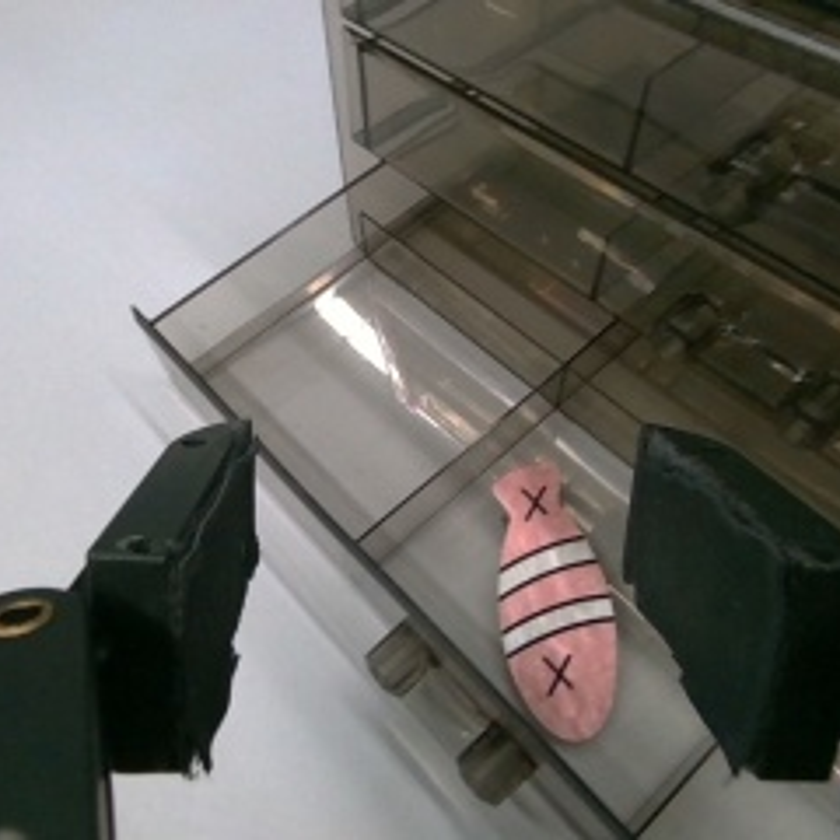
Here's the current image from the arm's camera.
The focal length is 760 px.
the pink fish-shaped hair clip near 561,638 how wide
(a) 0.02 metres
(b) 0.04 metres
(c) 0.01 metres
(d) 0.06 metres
(a)
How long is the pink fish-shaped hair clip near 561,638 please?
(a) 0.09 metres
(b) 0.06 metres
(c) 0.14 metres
(b)
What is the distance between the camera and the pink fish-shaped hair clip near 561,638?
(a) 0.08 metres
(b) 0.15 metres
(b)
